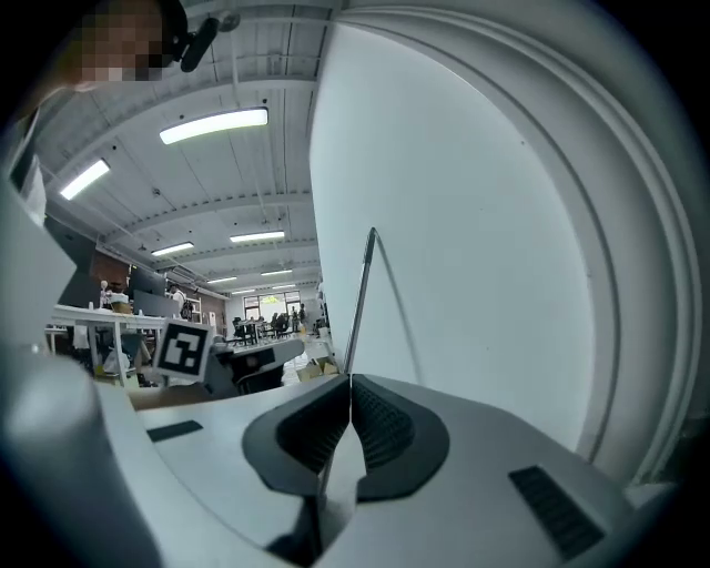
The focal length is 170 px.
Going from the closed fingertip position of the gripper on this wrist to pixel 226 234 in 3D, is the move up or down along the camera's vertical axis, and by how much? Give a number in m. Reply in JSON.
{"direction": "up", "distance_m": 1.443}

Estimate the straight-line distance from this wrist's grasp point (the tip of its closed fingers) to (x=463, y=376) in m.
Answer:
0.23

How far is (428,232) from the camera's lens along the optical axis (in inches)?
10.40

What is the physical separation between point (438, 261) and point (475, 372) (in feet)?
0.59

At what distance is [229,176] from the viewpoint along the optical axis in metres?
2.21

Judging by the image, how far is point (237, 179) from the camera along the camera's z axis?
91.84 inches

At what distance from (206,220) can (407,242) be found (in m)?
4.59

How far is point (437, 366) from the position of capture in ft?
0.89

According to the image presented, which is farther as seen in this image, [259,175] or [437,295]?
[259,175]

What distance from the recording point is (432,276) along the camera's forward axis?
271mm

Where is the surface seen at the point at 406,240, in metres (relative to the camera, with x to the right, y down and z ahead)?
(0.106, -0.095, 0.325)

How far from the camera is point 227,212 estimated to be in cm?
299.9

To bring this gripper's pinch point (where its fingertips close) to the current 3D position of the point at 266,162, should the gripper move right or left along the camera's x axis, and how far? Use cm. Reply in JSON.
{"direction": "left", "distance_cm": 145.5}

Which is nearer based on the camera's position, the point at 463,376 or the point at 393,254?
the point at 463,376

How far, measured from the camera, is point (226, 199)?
8.766ft

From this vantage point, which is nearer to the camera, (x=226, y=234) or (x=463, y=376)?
(x=463, y=376)

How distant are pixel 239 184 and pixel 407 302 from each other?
365.2cm

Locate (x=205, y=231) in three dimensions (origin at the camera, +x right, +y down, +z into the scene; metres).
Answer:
(-3.718, -1.392, 3.267)

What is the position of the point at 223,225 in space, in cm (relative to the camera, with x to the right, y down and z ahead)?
(-320.1, -149.7, 335.8)

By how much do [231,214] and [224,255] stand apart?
5.642ft

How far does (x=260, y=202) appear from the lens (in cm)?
290.5

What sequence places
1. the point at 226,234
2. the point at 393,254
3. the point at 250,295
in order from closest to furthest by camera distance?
the point at 393,254
the point at 226,234
the point at 250,295

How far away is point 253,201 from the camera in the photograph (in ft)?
9.38

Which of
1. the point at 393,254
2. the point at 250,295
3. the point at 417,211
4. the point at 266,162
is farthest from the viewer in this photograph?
the point at 250,295

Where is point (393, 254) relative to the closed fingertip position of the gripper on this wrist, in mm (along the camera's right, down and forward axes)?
(97, -128, 273)

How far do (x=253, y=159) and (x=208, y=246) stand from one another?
10.879 feet

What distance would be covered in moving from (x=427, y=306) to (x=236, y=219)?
4.48 metres
